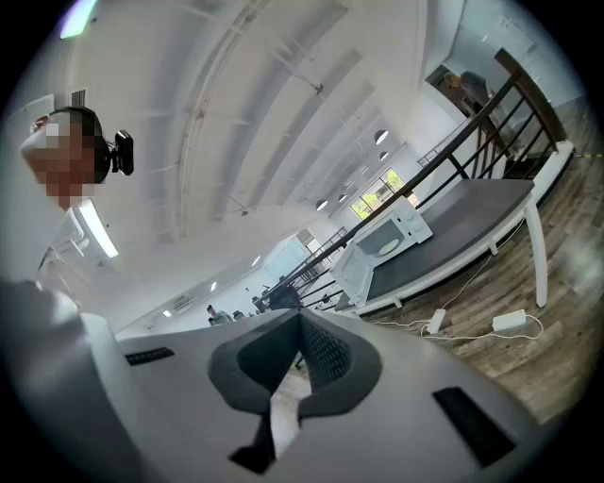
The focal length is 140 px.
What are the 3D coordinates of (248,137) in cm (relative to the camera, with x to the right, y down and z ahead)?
(-112.8, -228.3, 261.0)

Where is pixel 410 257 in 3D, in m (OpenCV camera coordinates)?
(0.632, 0.088, 0.707)

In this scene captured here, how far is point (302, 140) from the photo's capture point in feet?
12.595

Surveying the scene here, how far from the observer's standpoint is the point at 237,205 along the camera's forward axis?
442.4cm

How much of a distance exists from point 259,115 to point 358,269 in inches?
130.08

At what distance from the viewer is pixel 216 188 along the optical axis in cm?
326.6

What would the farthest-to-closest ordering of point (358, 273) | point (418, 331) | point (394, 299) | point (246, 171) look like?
1. point (246, 171)
2. point (394, 299)
3. point (418, 331)
4. point (358, 273)

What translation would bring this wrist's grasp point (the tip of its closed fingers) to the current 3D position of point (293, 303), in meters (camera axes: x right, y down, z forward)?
(-0.101, 0.967, 2.155)

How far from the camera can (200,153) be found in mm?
2181

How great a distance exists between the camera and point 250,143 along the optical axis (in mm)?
2681

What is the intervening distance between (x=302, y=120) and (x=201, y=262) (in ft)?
15.947

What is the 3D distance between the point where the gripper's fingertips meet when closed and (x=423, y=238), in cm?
92.6

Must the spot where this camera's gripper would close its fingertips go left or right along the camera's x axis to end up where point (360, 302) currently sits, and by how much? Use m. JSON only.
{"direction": "right", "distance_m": 0.311}

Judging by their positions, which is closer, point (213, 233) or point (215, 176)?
point (215, 176)

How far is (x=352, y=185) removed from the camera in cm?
654.1

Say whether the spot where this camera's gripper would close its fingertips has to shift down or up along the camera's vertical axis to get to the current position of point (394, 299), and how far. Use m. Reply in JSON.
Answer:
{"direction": "down", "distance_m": 0.629}

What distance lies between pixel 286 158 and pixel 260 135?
5.011 ft

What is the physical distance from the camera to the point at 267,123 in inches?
99.54

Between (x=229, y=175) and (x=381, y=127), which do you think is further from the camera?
(x=381, y=127)

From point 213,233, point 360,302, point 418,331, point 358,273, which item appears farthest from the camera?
point 213,233

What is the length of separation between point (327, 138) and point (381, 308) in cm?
536.5

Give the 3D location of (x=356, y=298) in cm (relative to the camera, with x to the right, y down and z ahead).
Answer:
(28.2, 28.8, 67.0)

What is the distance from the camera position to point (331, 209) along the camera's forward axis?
22.722 ft

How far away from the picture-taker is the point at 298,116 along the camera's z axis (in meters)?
3.076

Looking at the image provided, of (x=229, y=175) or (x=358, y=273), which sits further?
(x=229, y=175)

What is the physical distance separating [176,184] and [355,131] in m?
6.039

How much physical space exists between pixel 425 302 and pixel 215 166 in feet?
14.108
